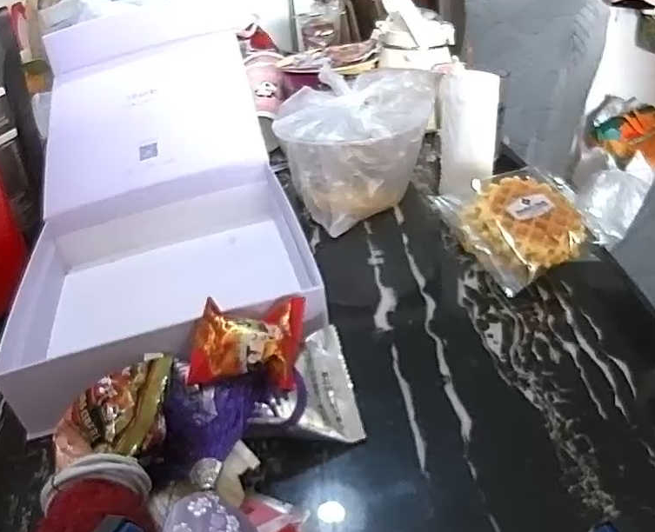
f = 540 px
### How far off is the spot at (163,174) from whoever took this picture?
485mm

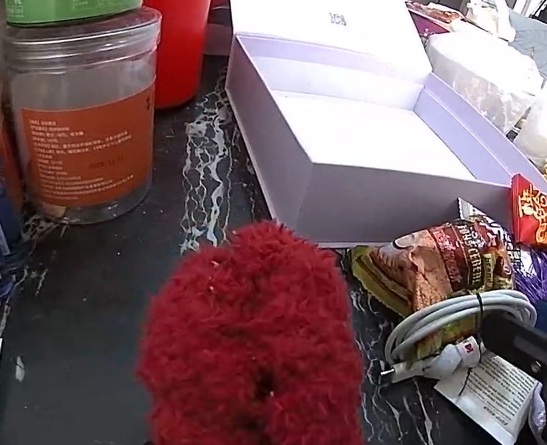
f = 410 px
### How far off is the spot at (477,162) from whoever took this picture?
359mm

